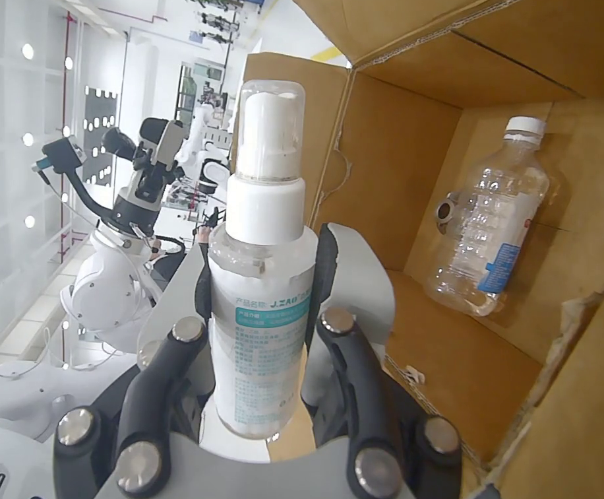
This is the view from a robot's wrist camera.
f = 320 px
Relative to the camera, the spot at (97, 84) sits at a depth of 6.637 m.
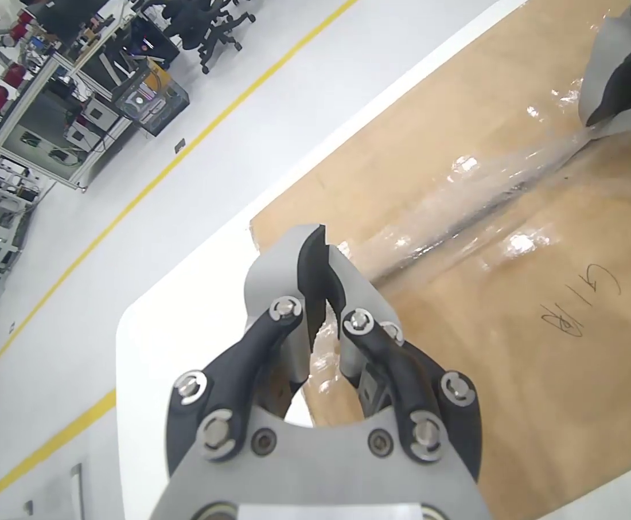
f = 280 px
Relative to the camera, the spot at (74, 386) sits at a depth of 1.711 m.
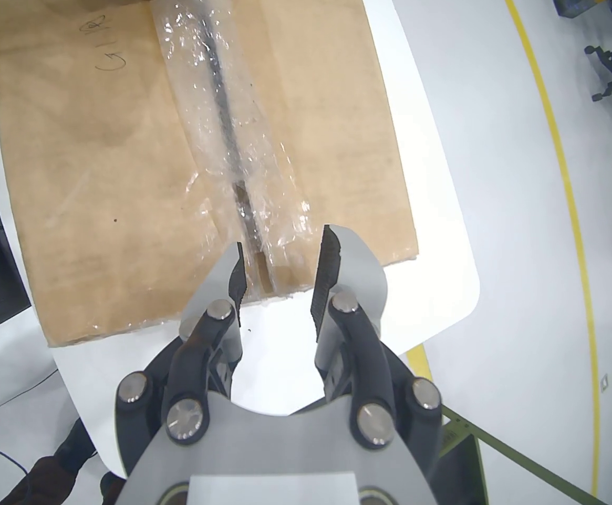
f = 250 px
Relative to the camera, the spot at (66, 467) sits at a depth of 0.610 m.
